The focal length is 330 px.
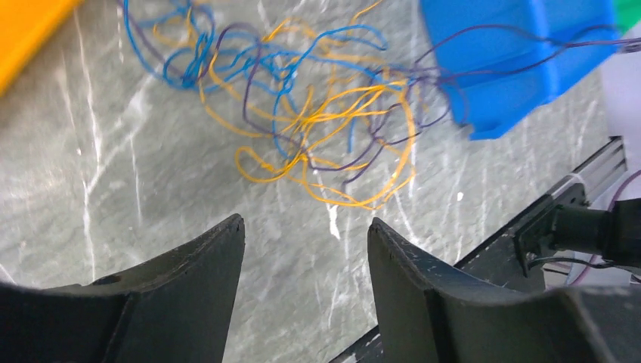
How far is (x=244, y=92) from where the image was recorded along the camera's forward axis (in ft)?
0.84

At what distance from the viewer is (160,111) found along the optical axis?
0.23 meters

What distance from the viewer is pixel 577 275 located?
539 mm

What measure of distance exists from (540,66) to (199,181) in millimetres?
291

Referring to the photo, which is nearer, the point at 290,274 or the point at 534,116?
the point at 290,274

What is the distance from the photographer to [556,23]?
0.36 m

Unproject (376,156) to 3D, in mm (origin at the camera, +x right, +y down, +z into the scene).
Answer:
(57, -27, 324)

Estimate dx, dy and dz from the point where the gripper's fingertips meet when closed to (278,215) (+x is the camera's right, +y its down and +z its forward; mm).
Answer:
(-28, 10, 124)

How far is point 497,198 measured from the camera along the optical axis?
42.7 centimetres

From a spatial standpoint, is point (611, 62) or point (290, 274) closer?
point (290, 274)

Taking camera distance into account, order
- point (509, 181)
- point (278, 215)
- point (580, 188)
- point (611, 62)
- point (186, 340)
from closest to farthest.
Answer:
1. point (186, 340)
2. point (278, 215)
3. point (509, 181)
4. point (580, 188)
5. point (611, 62)

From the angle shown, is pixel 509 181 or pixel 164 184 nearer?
pixel 164 184

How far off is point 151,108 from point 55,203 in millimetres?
83

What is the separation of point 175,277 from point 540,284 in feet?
1.82

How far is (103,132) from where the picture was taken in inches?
8.30

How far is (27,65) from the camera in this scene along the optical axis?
19.1 centimetres

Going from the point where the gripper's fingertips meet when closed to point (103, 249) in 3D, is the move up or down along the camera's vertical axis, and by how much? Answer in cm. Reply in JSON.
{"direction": "down", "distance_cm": 2.6}

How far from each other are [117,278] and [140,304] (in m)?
0.02

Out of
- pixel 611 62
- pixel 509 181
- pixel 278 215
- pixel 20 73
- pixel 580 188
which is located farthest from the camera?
pixel 611 62

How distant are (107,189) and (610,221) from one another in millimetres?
559

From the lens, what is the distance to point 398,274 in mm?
91

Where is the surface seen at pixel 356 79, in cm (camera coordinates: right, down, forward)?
(3.5, -9.8, 30.9)

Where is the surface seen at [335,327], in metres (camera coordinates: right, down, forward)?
(0.015, 0.135, 0.305)

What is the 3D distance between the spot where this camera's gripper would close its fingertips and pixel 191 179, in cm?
12.7

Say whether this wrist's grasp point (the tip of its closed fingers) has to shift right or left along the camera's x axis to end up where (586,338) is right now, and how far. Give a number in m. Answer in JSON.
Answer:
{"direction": "right", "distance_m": 0.033}

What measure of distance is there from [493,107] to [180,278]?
0.34m

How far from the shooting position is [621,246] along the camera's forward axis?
1.261 ft
